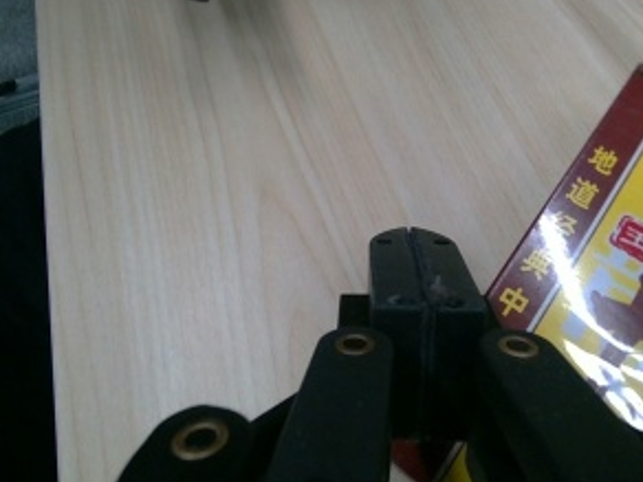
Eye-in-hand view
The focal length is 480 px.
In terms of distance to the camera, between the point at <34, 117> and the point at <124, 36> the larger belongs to the point at <34, 117>.
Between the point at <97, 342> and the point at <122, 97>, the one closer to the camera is the point at <97, 342>.
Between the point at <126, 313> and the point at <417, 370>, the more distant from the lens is the point at <126, 313>.
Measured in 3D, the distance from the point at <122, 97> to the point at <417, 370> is 151 mm.
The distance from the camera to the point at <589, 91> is 146 mm.
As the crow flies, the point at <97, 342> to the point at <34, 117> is 1081 mm.
